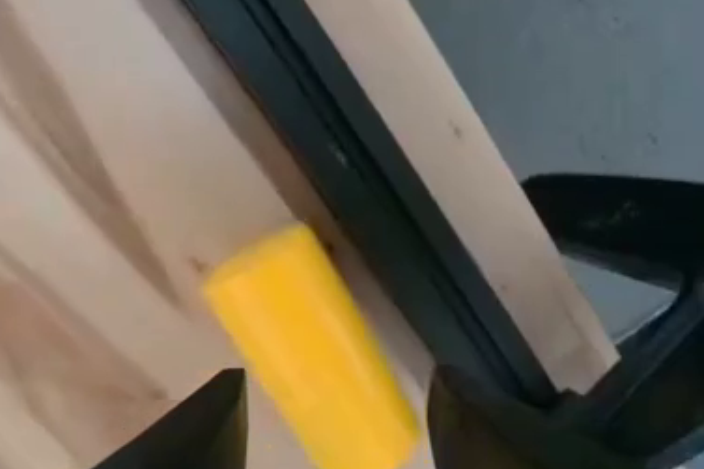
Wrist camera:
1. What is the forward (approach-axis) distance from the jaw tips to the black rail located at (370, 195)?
0.058m.
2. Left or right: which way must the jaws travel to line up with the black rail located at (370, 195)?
Right.
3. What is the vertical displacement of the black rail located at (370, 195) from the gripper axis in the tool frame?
0.025m up.
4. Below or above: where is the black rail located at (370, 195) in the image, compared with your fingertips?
Above.
